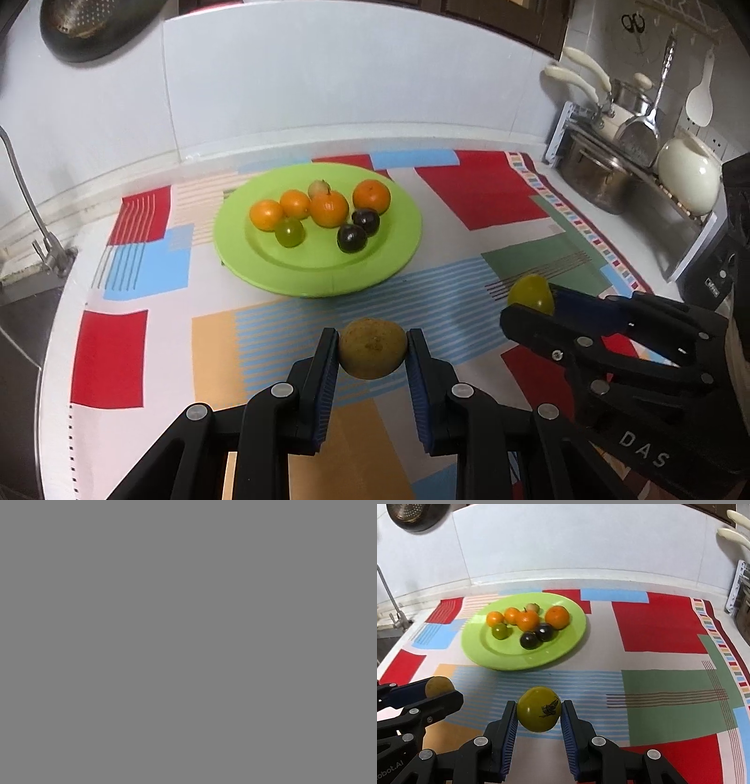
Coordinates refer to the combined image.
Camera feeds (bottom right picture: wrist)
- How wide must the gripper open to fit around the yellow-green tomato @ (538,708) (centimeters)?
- 2.9 cm
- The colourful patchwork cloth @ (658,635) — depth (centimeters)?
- 28.3 cm
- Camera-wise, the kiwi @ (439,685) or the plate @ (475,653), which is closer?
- the kiwi
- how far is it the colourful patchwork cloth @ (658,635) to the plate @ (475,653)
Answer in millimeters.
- 312 mm
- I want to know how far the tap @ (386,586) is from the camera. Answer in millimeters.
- 357 mm
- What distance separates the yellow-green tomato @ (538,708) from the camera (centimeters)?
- 10.6 cm
